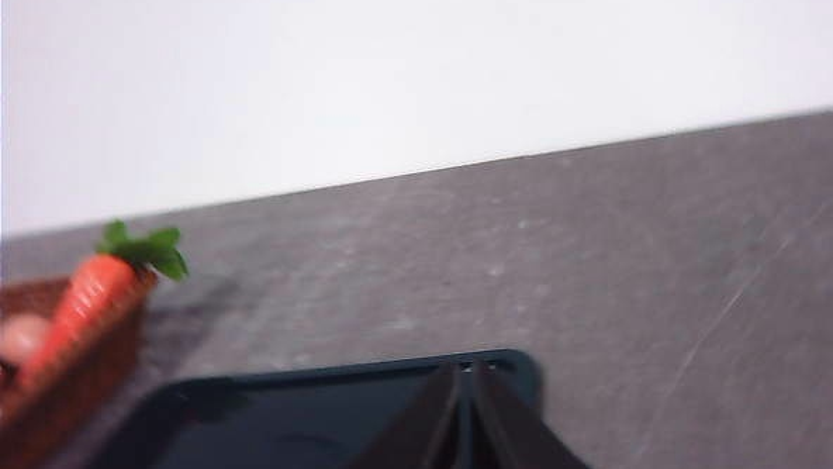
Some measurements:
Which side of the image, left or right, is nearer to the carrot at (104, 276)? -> Left
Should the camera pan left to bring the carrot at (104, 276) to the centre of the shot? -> Yes
